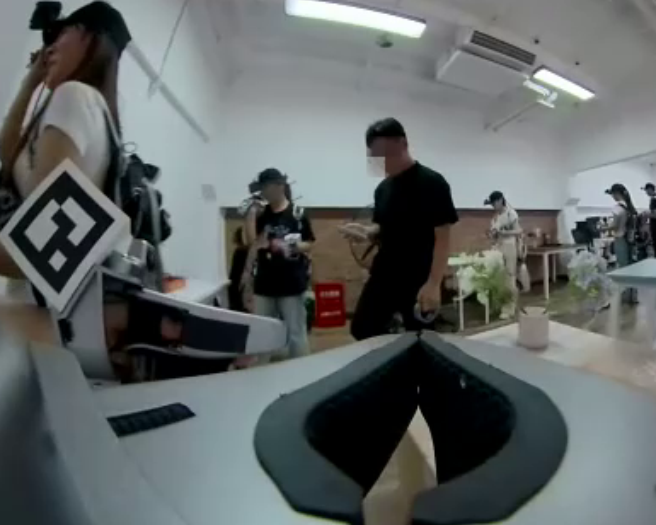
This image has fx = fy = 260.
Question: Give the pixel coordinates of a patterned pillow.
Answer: There isn't a patterned pillow in this view.

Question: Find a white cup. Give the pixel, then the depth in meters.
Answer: 532,329, 0.52 meters

